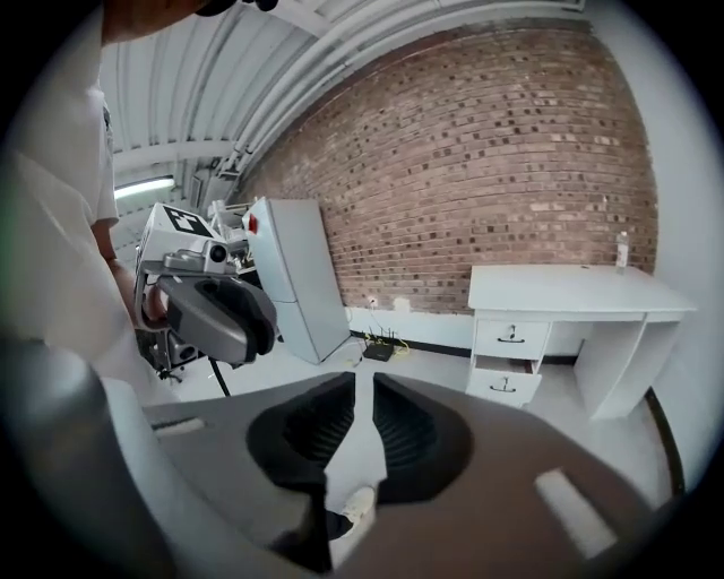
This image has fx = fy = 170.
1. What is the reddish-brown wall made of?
It seems to be made of brick.
2. Which is the more faraway one, pixel [411, 312] or the desk drawer at pixel [503, 383]?
pixel [411, 312]
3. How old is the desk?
I can't tell the desk's age from a photo.
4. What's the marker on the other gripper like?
Black and white blocky squares
5. Give me the range from the camera to pixel [264, 195]. (Unit: m)
2.09 metres
6. Is pixel [467, 152] more in the foreground than pixel [232, 382]?
yes
7. Pick the farther one: pixel [221, 176] or pixel [463, 337].
pixel [221, 176]
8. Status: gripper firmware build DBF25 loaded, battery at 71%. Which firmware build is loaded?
Build DBF25
